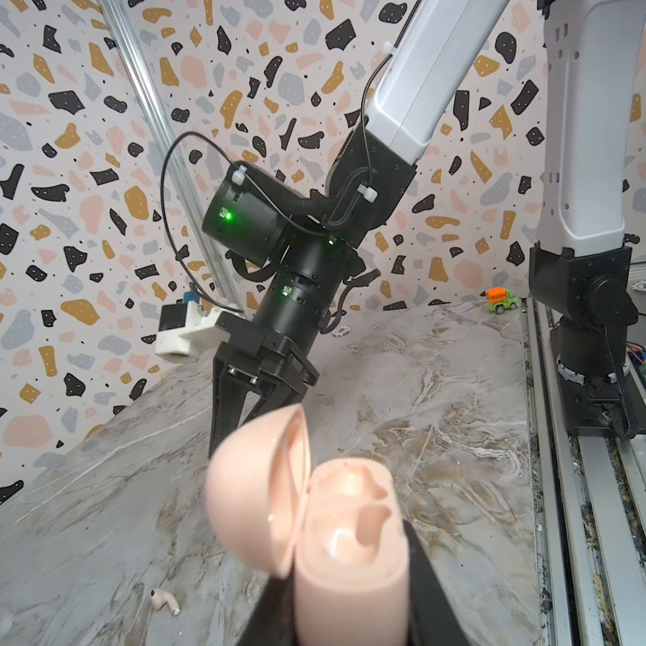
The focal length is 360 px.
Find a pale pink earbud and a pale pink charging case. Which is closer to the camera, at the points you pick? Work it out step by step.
Pale pink earbud: pixel (160, 597), depth ≈ 32.3 cm
Pale pink charging case: pixel (358, 541), depth ≈ 7.0 cm
Depths: 7.0 < 32.3
Closer: pale pink charging case
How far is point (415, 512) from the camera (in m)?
0.334
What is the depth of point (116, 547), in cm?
39.7
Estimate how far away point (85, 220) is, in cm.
68.4
